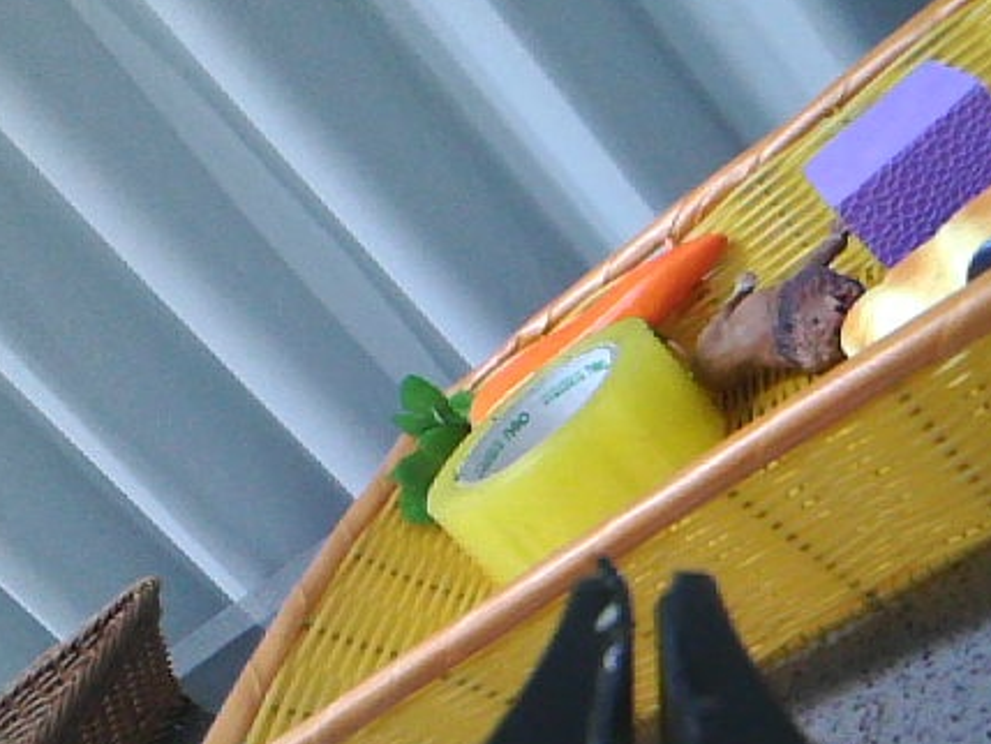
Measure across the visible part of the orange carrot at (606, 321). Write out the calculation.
Actual size ≈ 14.3 cm
Edge pixels: (472, 411), (726, 242)
Size in pixels = sqrt((726 - 472)^2 + (411 - 242)^2) = 305 px
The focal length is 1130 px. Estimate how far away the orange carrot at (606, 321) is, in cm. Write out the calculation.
Depth = focal length * actual size / size in pixels = 1130 * 14.3 / 305 = 53.0 cm
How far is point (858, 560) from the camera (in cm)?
26.5
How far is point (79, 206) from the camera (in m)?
0.715
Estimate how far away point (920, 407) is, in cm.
22.7
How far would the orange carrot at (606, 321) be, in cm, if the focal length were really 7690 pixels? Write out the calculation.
Depth = focal length * actual size / size in pixels = 7690 * 14.3 / 305 = 360.5 cm
